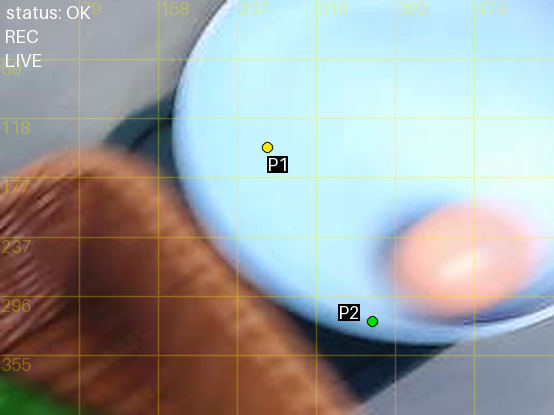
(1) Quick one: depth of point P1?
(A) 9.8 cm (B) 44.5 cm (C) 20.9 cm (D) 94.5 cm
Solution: B
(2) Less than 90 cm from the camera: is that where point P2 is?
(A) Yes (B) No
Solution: A
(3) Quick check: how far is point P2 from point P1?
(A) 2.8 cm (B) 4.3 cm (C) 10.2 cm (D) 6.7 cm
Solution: C
